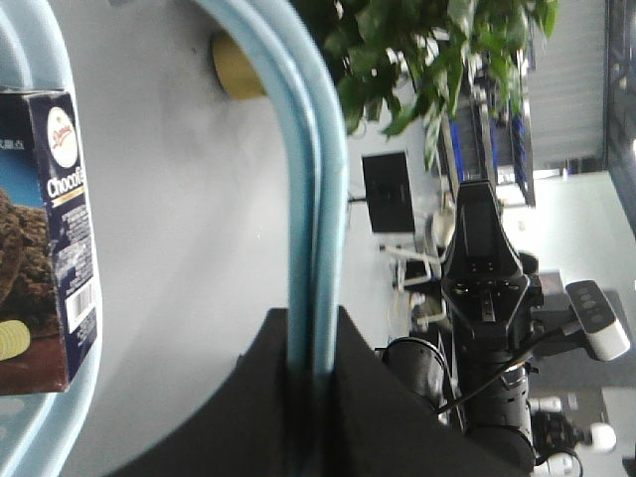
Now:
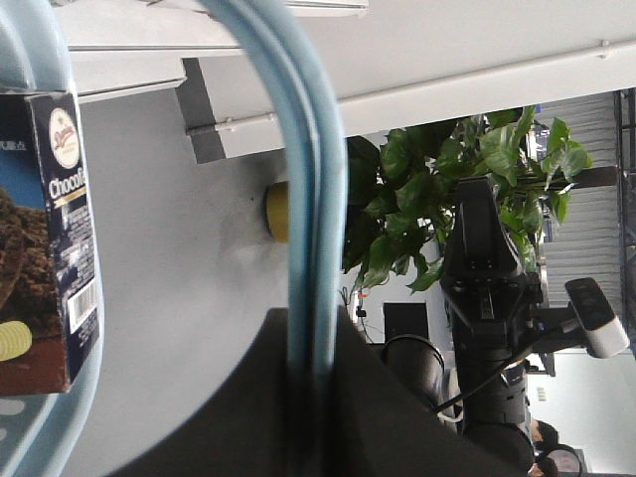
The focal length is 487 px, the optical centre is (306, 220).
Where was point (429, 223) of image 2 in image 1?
[401, 57]
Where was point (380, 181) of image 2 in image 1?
[338, 6]
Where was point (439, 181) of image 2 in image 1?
[409, 1]
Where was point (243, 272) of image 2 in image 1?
[197, 138]
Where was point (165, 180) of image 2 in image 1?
[73, 34]
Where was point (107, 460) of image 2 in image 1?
hidden
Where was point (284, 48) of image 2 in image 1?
moved
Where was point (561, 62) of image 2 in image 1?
out of view
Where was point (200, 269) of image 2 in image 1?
[141, 139]
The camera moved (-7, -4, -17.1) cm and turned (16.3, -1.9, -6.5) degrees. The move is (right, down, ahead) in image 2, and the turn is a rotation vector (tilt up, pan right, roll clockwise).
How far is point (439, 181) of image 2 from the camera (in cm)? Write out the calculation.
In image 1: (409, 1)
Lens distortion: small
Without the rotation = (409, 1) rotated by (-16.3, 1.9, 6.5) degrees = (432, 164)
Shift in y = 164 - 181 = -17 px
Pixels from centre = 164 - 220 = -56 px
Depth = (focal length · move down - pixels from centre · move ahead) / shift = (487 · (-4) - (-56) · (-17.1)) / (-17) = (-1948 - 957.6) / (-17) = -2905.6 / (-17) = 170.9 cm
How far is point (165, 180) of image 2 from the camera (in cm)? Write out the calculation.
In image 1: (73, 34)
Lens distortion: small
Without the rotation = (73, 34) rotated by (-16.3, 1.9, 6.5) degrees = (121, 160)
Shift in x = 121 - 165 = -44 px
Pixels from centre = 121 - 306 = -185 px
Depth = (focal length · move right - pixels from centre · move ahead) / shift = (487 · (-7) - (-185) · (-17.1)) / (-44) = (-3409 - 3163.5) / (-44) = -6572.5 / (-44) = 149.4 cm
